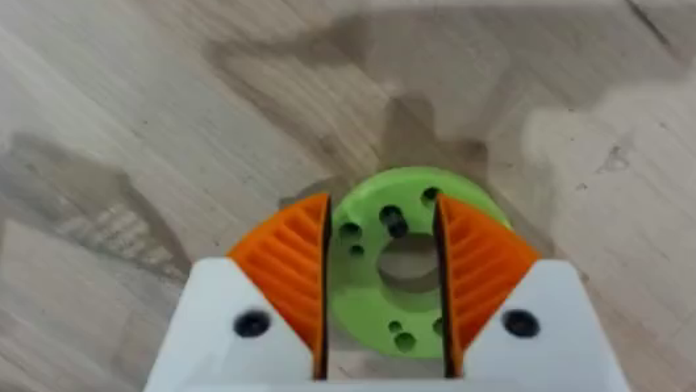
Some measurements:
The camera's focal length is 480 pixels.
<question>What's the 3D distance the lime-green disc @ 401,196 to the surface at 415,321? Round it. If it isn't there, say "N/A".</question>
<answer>6 centimetres</answer>
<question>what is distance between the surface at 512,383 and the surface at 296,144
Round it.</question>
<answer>14 centimetres</answer>
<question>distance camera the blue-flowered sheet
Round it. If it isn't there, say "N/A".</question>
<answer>N/A</answer>
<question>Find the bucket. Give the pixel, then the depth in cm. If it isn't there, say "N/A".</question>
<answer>N/A</answer>
